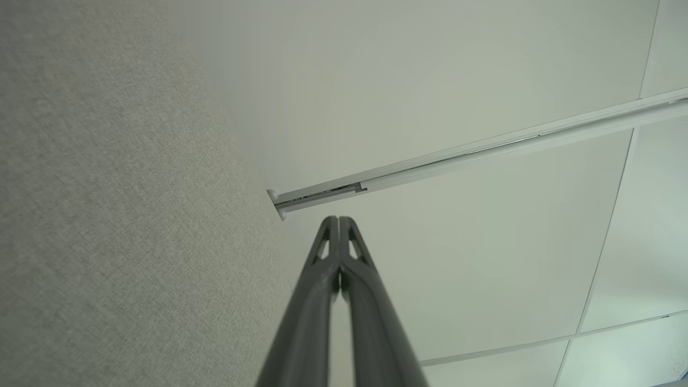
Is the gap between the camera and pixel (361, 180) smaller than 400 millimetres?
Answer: No
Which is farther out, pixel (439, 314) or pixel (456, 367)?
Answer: Pixel (456, 367)
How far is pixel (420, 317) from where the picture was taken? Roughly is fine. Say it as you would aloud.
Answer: One thousand seventy-two millimetres
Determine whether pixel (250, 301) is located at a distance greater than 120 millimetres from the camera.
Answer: Yes
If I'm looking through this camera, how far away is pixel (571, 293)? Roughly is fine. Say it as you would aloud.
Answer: One thousand twenty-seven millimetres
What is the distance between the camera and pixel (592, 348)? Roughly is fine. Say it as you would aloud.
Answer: One thousand two hundred nine millimetres
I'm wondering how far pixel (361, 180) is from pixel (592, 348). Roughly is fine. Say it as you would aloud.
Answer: One thousand four hundred fifty-five millimetres
